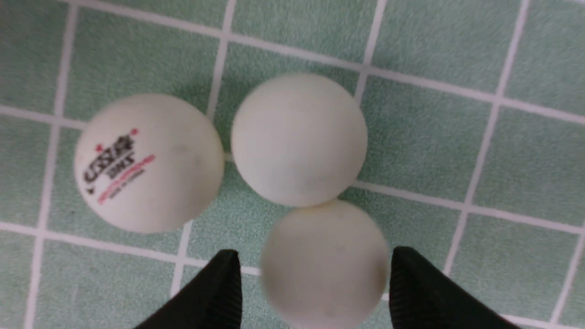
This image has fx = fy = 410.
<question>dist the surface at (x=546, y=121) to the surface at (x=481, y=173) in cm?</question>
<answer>2.9cm</answer>
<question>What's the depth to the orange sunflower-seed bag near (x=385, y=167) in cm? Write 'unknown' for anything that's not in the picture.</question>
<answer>unknown</answer>
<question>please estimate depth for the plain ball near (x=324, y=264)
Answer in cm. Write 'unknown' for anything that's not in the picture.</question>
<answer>11.0cm</answer>
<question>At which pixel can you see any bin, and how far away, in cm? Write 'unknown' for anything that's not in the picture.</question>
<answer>unknown</answer>
